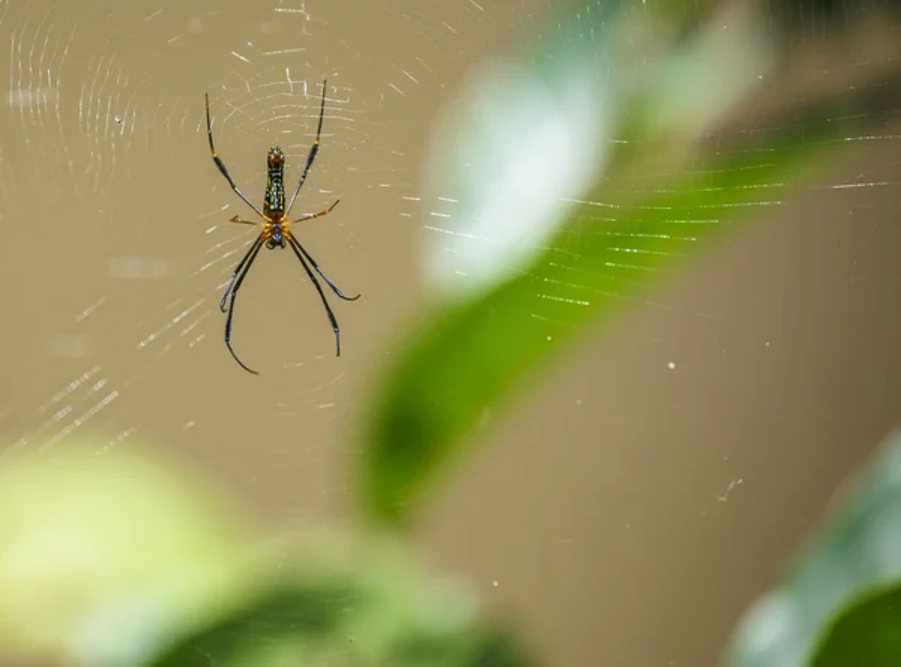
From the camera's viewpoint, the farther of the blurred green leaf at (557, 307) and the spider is the spider.
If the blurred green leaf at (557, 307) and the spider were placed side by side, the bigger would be the blurred green leaf.
